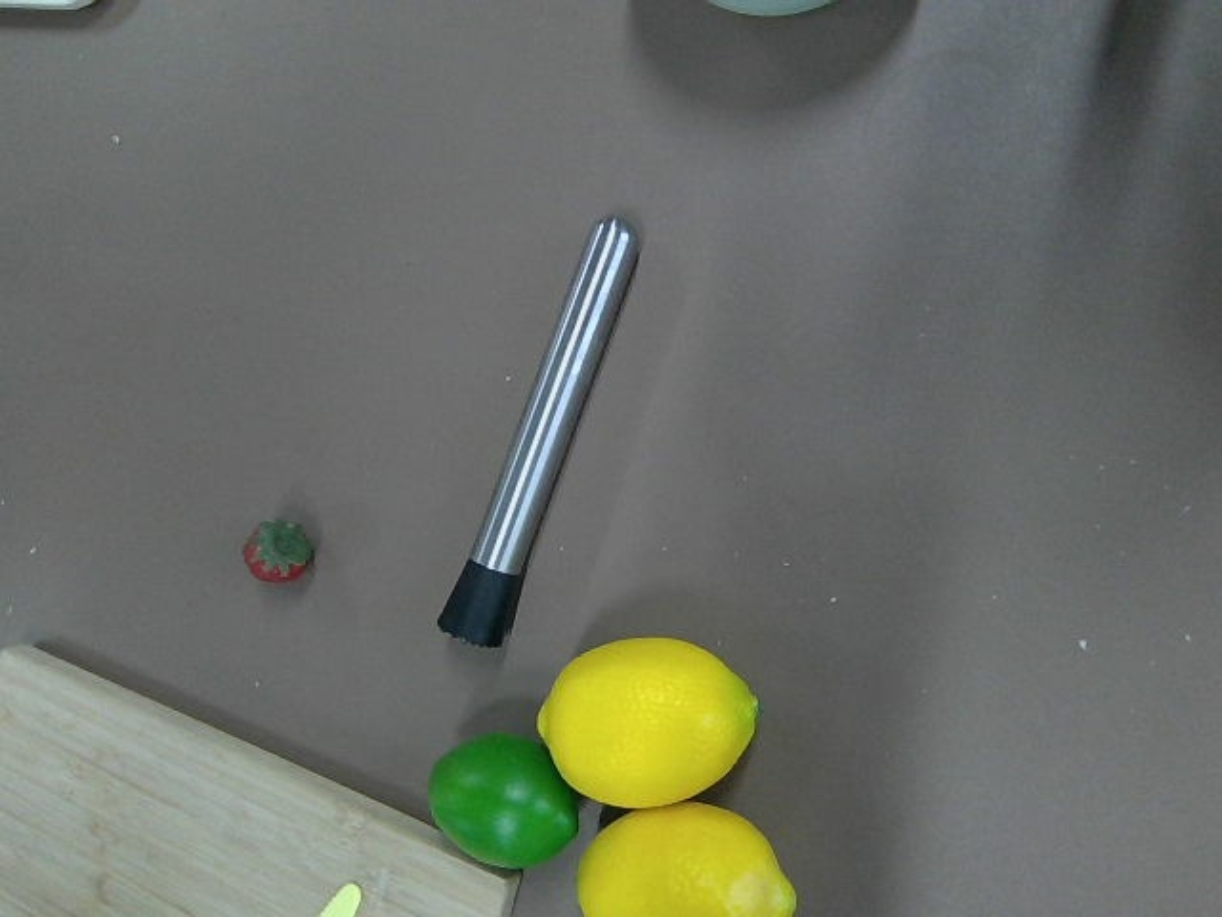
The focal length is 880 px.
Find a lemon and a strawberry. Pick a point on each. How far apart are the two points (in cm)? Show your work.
Lemon: pixel (646, 717), depth ≈ 34.4 cm
Strawberry: pixel (277, 553), depth ≈ 43.8 cm
Offset in the image plane ≈ 18.7 cm
Depth offset = 43.8 - 34.4 = 9.4 cm
Straight-line distance = √(offset in the image plane² + depth offset²) = √(18.7² + 9.4²) = 20.9 cm
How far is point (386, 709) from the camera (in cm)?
44.0
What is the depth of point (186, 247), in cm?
50.2
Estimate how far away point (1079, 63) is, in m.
0.368
